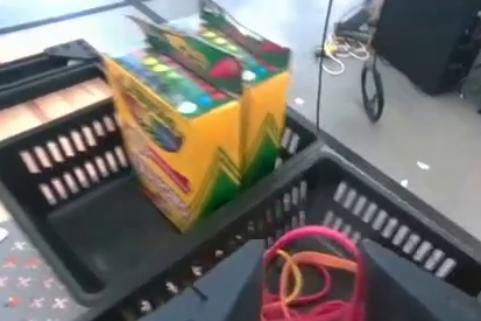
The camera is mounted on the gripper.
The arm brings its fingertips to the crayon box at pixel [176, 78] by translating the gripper 0.059 m left, 0.043 m up and 0.081 m forward.
